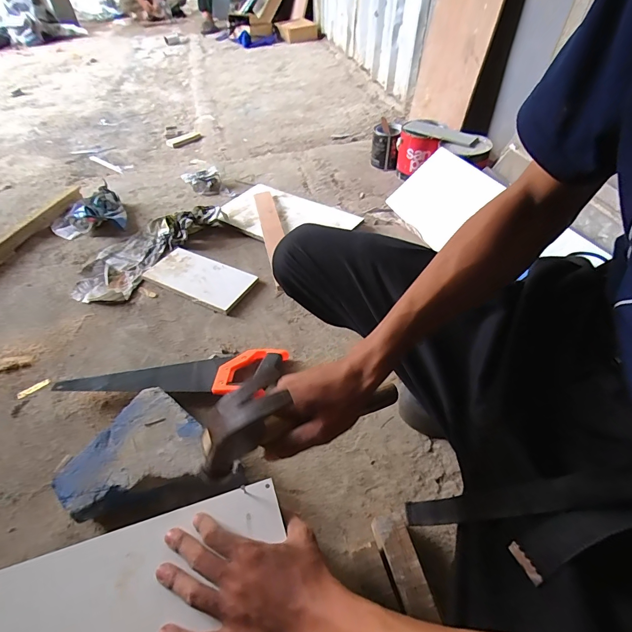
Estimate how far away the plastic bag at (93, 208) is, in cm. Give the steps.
Edges: (58, 236), (118, 196)
Actual size ≈ 22.0 cm
Apparent size = √((118 − 58)² + (236 − 196)²) = 72 px
Focal length ≈ 360 px
Distance = focal length × actual size ÷ apparent size = 360 × 22.0 ÷ 72 = 110.0 cm
